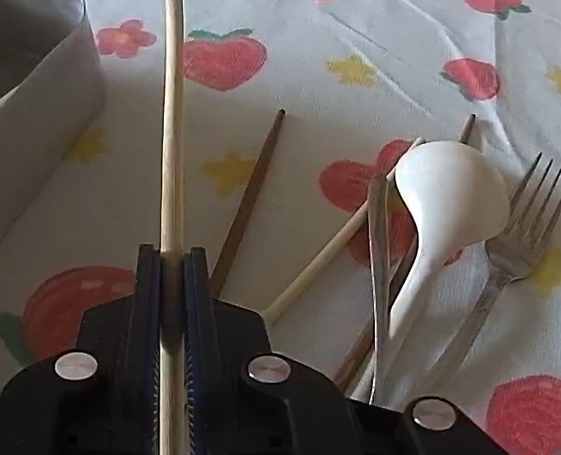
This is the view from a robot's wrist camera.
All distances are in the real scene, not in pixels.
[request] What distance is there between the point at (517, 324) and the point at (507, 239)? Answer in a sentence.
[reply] The vector from the point at (517, 324) to the point at (507, 239) has a length of 39 mm.
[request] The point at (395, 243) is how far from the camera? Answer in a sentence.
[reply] The image puts the point at (395, 243) at a depth of 219 mm.
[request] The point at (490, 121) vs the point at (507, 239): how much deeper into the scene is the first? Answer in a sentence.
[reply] How much farther the point at (490, 121) is than the point at (507, 239) from the camera: 40 mm.
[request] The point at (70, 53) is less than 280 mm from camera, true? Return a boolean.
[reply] True
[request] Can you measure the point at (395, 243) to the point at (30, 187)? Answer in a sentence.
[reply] Measured in 3D, the distance from the point at (395, 243) to the point at (30, 187) is 159 mm.
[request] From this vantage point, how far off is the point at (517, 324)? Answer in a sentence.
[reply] The point at (517, 324) is at a depth of 200 mm.
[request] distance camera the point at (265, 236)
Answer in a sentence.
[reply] The range from the camera to the point at (265, 236) is 218 mm.
